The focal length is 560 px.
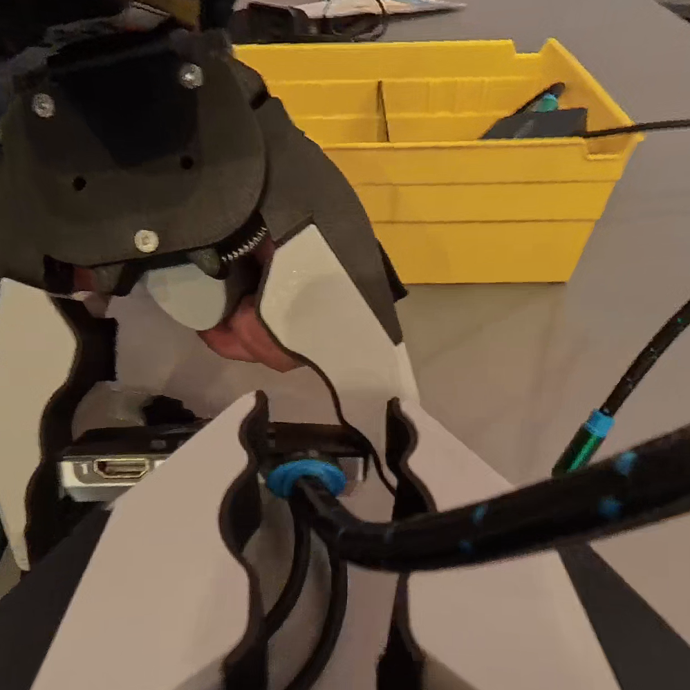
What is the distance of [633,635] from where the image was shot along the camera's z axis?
0.068m

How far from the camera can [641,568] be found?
0.808ft

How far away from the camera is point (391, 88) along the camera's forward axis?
53.4 centimetres

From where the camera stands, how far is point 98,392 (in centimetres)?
20.9

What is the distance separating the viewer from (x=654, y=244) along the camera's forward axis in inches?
18.82

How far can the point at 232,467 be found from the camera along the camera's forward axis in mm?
101
